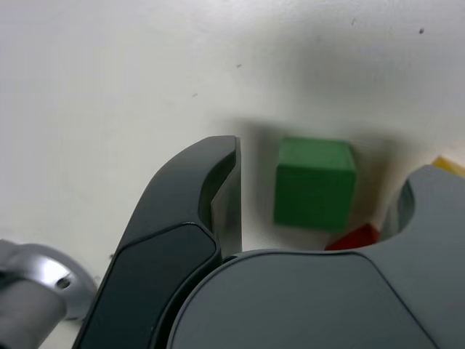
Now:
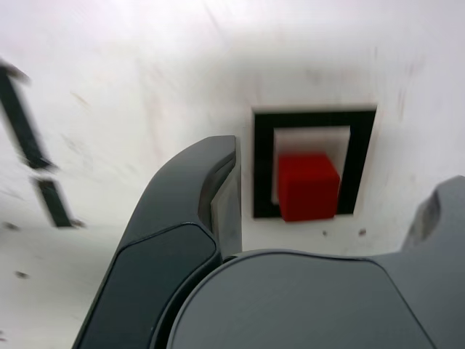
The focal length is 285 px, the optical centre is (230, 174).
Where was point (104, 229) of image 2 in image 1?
out of view
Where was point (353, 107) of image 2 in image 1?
out of view
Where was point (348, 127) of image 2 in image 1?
out of view
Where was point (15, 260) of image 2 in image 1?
out of view
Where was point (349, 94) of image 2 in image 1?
out of view
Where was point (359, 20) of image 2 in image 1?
out of view
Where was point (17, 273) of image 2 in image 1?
out of view
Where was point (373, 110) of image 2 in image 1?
out of view
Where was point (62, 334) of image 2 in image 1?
out of view
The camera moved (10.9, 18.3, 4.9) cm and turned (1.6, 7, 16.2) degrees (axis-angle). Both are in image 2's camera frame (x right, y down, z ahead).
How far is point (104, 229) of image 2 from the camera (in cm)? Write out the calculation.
Match in image 1: out of view, so can't triangulate
Estimated depth ≈ 27.2 cm
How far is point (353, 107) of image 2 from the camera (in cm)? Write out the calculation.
Match in image 1: out of view, so can't triangulate
Estimated depth ≈ 21.8 cm
